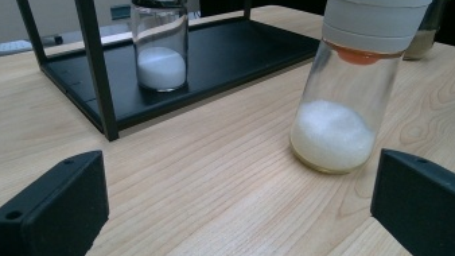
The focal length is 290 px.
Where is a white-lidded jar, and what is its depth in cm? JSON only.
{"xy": [373, 14], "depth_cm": 15.7}
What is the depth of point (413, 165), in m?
0.08
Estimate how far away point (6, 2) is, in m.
1.26
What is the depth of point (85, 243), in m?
0.08
